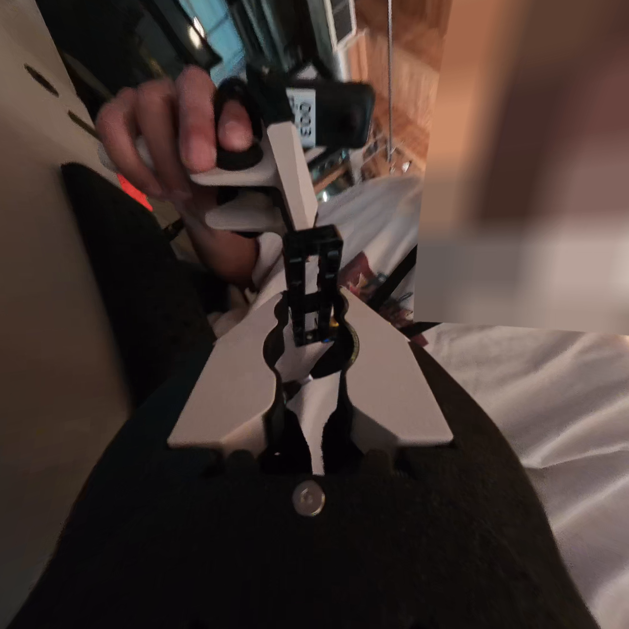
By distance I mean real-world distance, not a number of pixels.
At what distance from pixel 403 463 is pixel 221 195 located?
19.3cm

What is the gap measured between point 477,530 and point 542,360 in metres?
0.277

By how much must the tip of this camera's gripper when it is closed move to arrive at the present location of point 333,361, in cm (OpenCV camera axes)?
(2.2, 6.7, 14.7)

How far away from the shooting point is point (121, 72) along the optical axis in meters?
0.842

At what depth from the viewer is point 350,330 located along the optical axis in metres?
0.102

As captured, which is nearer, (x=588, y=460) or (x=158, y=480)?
(x=158, y=480)

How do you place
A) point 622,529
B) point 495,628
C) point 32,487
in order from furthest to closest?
point 622,529 > point 32,487 > point 495,628

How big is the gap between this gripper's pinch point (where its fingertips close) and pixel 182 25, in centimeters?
130.2

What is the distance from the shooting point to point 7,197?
7.19 inches

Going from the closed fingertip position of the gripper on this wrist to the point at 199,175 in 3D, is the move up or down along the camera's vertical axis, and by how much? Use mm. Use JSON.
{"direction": "up", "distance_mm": 57}

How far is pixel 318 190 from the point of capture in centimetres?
447.1

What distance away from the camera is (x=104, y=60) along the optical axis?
826 mm

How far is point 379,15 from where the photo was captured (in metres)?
3.067

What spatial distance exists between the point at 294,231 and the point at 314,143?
160 mm

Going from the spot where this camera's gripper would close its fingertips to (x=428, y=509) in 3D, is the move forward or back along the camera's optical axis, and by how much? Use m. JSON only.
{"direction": "back", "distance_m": 0.104}

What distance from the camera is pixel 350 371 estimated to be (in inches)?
3.25

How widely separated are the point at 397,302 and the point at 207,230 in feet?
0.746

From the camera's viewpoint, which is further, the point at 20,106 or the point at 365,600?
the point at 20,106

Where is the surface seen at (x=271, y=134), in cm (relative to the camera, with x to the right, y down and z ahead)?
(-2.1, -8.8, 12.9)

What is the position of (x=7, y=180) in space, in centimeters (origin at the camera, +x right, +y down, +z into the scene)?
(-22.3, -9.7, 19.2)

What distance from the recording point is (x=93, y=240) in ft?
0.706

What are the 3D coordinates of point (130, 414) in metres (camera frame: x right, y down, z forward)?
(-0.111, 0.061, 0.159)

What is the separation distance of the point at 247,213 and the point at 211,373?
0.115 metres

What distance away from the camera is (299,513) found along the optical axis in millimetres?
48

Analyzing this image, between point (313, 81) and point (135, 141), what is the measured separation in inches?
5.29

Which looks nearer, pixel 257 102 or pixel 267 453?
pixel 257 102

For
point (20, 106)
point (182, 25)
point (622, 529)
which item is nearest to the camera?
point (622, 529)
